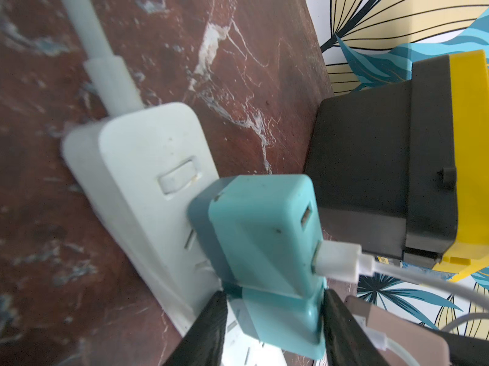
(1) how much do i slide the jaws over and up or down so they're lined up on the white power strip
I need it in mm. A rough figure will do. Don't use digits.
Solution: Forty-four millimetres to the left, sixty-three millimetres up.
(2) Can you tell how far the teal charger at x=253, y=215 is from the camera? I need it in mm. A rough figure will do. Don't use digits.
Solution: Sixty-seven millimetres.
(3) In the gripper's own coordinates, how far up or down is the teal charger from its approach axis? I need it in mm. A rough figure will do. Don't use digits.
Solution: Forty-eight millimetres up.
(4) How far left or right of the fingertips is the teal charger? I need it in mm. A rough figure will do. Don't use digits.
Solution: Six millimetres to the left.
